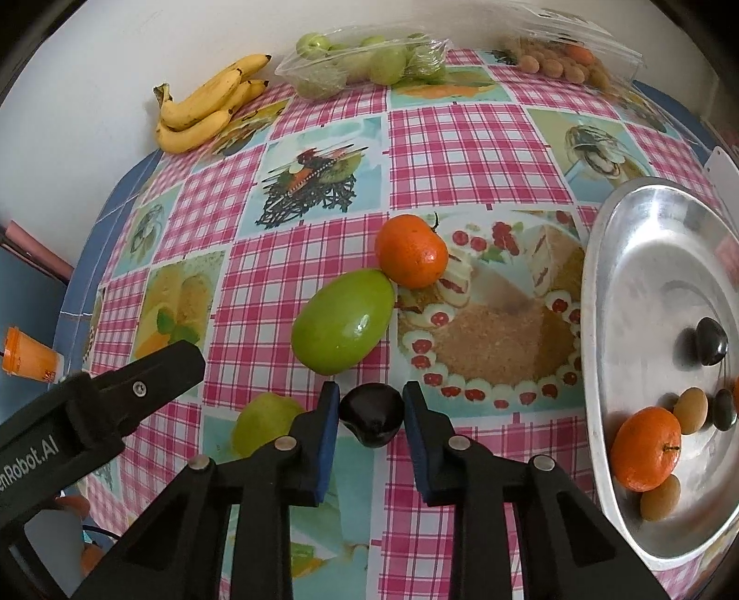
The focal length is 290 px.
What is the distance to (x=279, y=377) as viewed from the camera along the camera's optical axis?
0.147m

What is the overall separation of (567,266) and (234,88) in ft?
1.388

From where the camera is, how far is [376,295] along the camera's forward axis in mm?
123

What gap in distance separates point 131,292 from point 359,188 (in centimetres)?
26.1

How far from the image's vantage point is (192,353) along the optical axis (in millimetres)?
95

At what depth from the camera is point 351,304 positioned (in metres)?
0.119

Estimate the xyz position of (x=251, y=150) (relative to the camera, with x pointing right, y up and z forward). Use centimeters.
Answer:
(-12.2, 15.9, 25.0)

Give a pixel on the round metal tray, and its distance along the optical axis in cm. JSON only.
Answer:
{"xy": [597, 295], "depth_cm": 9.5}

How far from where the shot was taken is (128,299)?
226 millimetres

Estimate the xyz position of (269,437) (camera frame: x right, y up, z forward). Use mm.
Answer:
(-41, -56, 102)

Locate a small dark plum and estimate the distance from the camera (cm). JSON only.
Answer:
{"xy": [372, 415], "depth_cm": 10.6}

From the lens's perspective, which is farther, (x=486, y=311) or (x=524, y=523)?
(x=486, y=311)

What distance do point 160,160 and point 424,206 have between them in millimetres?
498

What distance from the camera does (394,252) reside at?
12.4cm

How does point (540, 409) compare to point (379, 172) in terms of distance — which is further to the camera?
point (379, 172)

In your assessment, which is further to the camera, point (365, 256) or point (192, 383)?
point (365, 256)

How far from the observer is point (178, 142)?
0.305m

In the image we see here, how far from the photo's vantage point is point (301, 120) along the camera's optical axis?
0.803 feet

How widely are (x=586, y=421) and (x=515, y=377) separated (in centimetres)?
4.4
